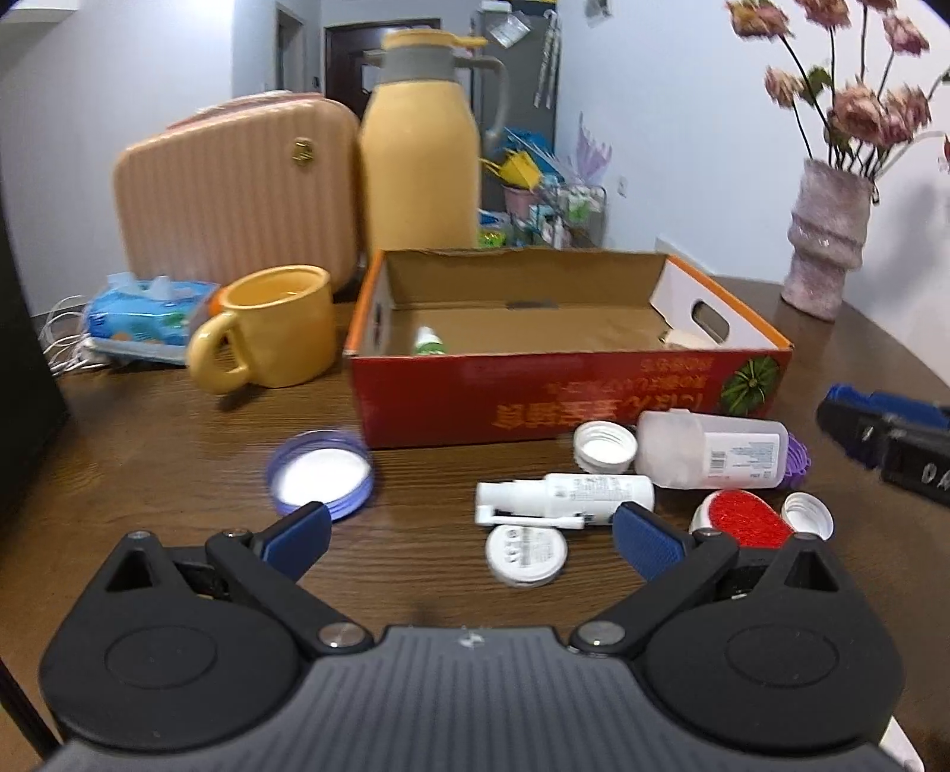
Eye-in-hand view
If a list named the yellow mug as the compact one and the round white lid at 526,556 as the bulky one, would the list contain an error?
yes
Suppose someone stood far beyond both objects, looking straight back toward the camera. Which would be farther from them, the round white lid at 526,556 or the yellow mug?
the round white lid
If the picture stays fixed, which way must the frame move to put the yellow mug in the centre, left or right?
left
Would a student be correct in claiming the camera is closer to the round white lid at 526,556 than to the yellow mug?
yes
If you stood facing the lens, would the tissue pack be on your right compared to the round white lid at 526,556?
yes
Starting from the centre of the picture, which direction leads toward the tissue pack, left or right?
left
